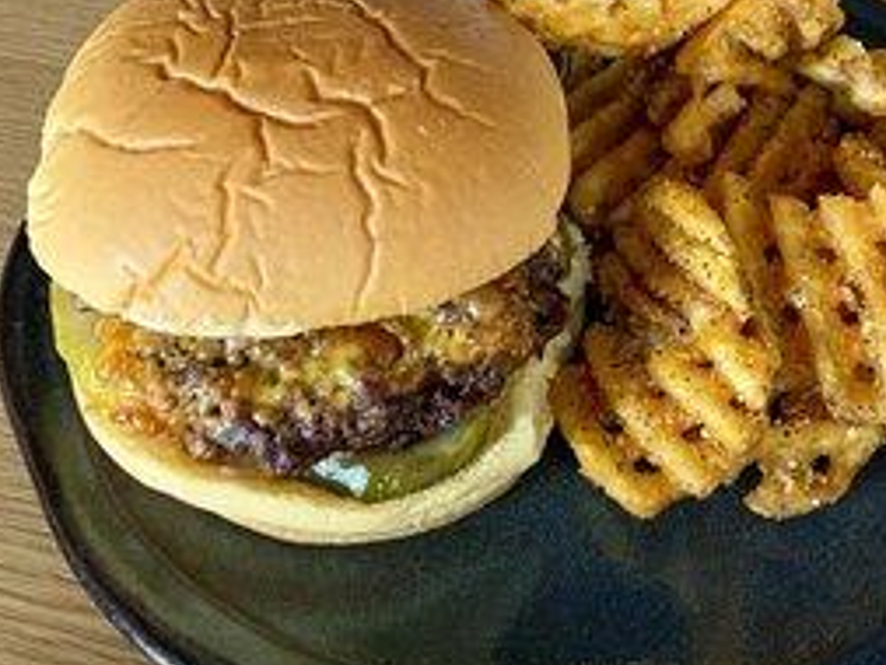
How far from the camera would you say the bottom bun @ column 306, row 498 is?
0.525 metres.
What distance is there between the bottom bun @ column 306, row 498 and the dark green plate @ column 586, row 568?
0.064 metres.
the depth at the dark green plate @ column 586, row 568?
0.533 metres.
